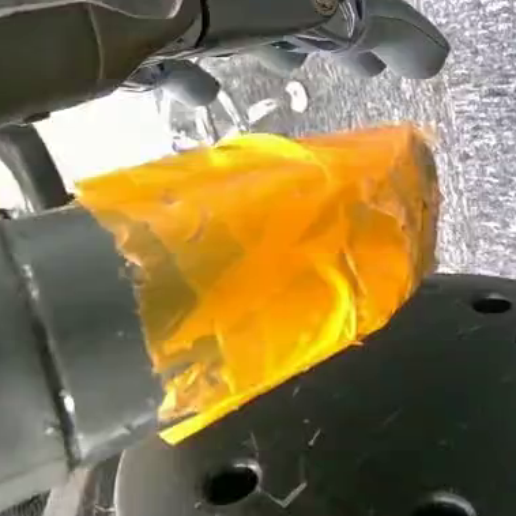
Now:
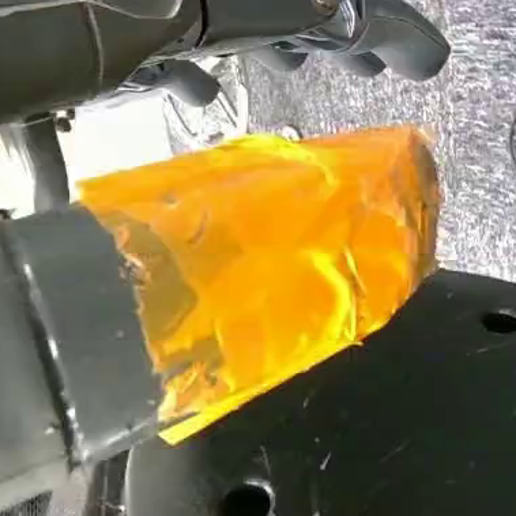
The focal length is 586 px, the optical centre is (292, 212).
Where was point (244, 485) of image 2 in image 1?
[232, 468]
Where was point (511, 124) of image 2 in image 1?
out of view
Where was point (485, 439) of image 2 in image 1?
[473, 401]
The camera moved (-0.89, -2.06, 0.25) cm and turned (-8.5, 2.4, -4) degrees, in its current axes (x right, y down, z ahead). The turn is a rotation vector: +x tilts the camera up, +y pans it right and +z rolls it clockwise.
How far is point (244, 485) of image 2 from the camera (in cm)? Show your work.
Match in image 1: (232, 468)
Lens distortion: small
With the camera's turn undone = (232, 468) rotated by (8.5, -2.4, 4) degrees = (197, 366)
Disparity in y = 366 - 485 = -119 px
Pixels from centre = 366 - 212 = 154 px
Depth = (focal length · move down - pixels from centre · move ahead) / disparity = (586 · (-2.06) - 154 · 0.25) / (-119) = (-1207.16 - 38.5) / (-119) = -1245.66 / (-119) = 10.5 cm
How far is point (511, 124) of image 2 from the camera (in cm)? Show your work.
Match in image 1: out of view, so can't triangulate
Depth ≈ 63.8 cm
